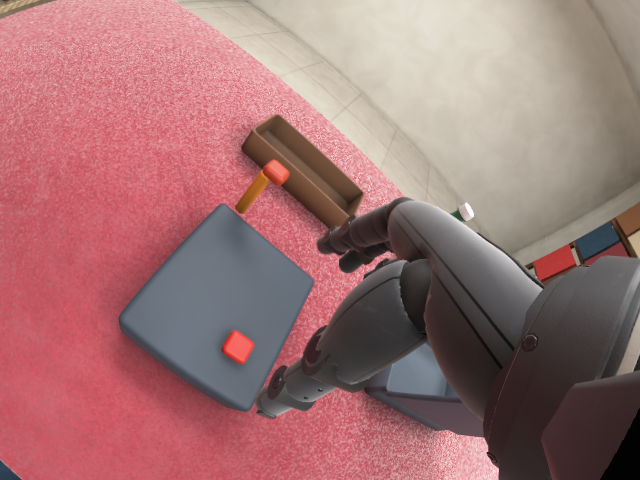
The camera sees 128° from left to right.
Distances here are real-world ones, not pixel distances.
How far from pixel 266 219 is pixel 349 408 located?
0.990 ft

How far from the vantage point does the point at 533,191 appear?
2.949m

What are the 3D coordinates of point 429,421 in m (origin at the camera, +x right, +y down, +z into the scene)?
(0.185, 0.307, 0.393)

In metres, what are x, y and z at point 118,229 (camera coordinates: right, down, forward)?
(-0.235, -0.012, 0.276)

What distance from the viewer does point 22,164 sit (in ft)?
0.688

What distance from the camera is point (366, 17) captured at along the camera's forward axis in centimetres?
243.1

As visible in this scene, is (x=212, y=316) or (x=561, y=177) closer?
(x=212, y=316)

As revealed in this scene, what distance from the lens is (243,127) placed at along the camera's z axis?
0.477m

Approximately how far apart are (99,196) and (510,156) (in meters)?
3.747

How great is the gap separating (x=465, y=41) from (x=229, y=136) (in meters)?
3.104

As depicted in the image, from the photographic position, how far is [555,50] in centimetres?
181.2

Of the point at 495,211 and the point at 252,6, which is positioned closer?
the point at 252,6

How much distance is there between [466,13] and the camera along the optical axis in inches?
79.31

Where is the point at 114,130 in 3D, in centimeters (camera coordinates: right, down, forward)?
(-29.4, -15.7, 31.5)

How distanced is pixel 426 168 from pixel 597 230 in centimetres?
209.5

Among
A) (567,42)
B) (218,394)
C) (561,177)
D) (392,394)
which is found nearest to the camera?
(218,394)

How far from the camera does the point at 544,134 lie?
2461 mm

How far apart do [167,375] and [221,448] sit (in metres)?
0.099

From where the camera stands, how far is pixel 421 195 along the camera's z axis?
8.883ft

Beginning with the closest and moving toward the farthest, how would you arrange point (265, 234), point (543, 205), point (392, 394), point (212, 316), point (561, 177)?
point (212, 316), point (392, 394), point (265, 234), point (561, 177), point (543, 205)

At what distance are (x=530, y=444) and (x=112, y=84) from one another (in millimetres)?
568

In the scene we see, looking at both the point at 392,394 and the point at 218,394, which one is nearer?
the point at 218,394

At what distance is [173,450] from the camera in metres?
0.209
